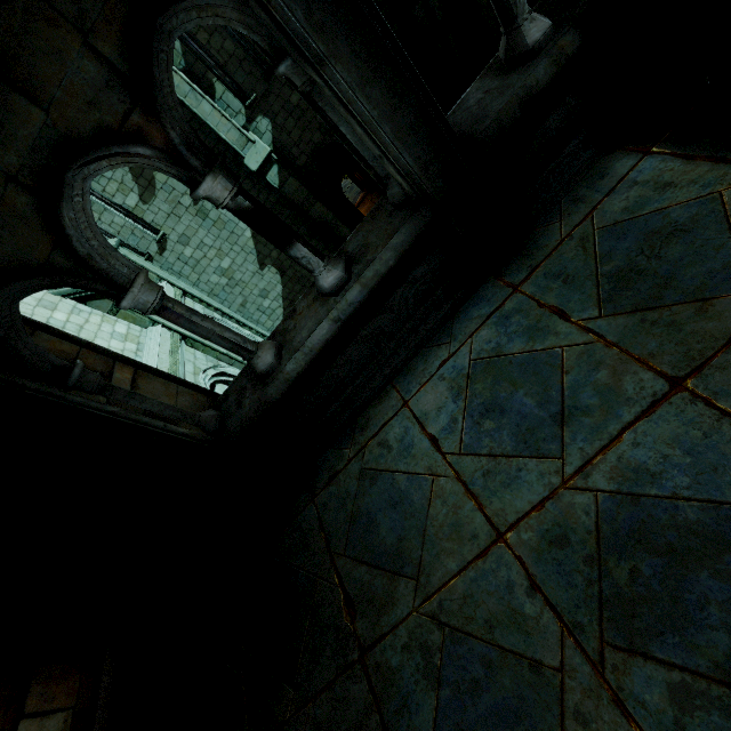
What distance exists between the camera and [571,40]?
251 centimetres

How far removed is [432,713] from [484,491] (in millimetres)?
1331

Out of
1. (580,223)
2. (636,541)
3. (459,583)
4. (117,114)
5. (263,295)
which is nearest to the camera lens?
(636,541)

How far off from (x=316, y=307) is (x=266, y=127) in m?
11.3

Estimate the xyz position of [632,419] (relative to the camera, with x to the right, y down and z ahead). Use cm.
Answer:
(156, 32, 214)

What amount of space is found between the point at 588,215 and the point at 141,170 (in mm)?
12825

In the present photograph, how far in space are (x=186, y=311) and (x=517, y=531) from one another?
281 cm

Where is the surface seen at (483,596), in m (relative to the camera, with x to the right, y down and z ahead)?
(0.74, 1.44, 2.27)

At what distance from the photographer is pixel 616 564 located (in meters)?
1.92

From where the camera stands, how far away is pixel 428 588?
8.27ft

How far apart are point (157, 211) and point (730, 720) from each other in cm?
1474

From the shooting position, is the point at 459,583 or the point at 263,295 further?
the point at 263,295

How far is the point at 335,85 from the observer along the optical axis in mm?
2178

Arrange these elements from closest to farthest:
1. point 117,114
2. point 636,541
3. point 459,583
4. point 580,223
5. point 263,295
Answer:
1. point 636,541
2. point 117,114
3. point 459,583
4. point 580,223
5. point 263,295

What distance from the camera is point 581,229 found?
290 cm

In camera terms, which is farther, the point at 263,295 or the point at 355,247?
the point at 263,295

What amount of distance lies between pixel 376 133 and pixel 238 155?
11298 mm

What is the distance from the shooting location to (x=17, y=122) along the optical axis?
191 cm

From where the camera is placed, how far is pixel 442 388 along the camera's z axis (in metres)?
3.16

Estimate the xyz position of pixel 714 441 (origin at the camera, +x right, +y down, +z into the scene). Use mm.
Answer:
(1781, 388, 1865)

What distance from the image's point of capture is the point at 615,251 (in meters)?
2.64

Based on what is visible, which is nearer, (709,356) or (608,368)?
(709,356)

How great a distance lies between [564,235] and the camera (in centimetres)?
298
